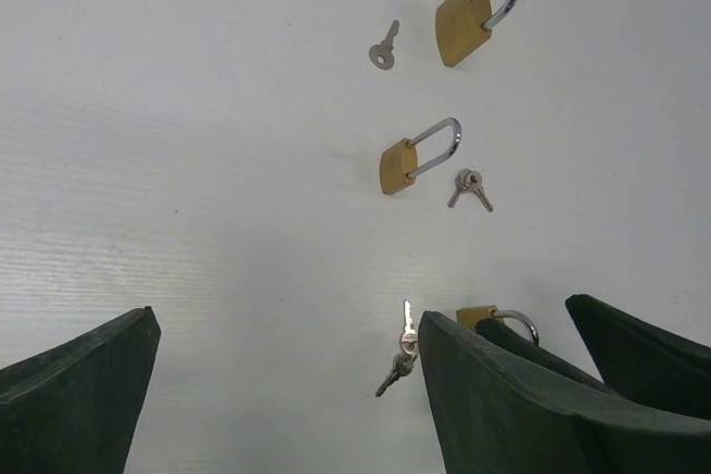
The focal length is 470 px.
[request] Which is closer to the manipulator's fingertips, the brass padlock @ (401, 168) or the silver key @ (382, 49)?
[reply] The brass padlock
